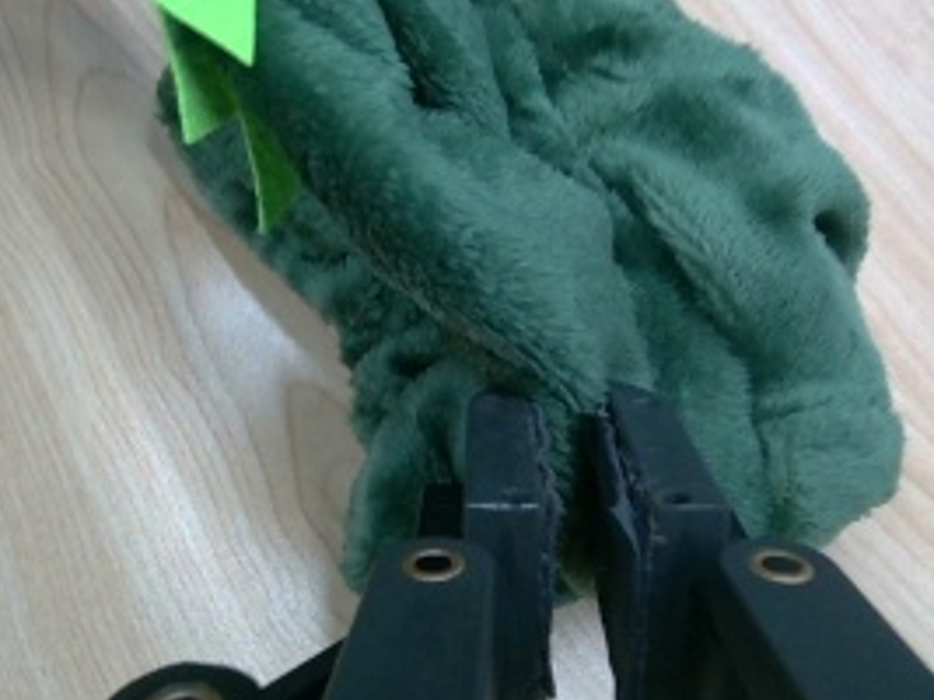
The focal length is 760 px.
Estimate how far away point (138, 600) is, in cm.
13.6
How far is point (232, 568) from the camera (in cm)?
14.1
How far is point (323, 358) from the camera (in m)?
0.164
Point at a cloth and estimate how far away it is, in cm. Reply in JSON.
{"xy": [568, 225], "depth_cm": 10.6}
